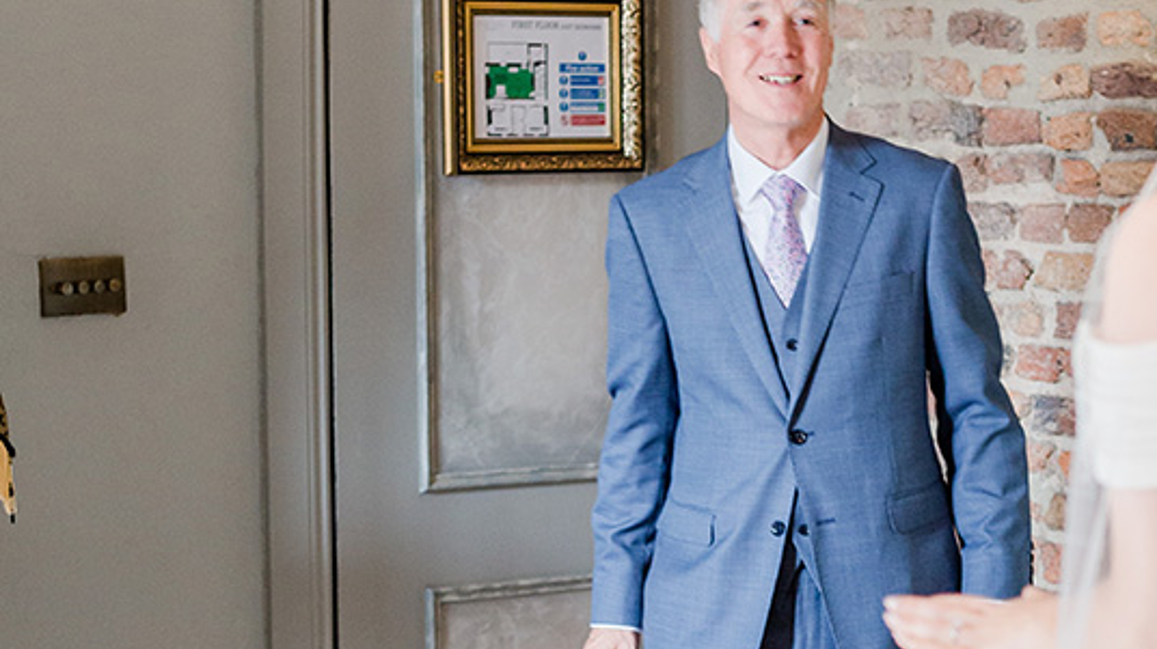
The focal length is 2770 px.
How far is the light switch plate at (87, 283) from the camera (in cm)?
427.0
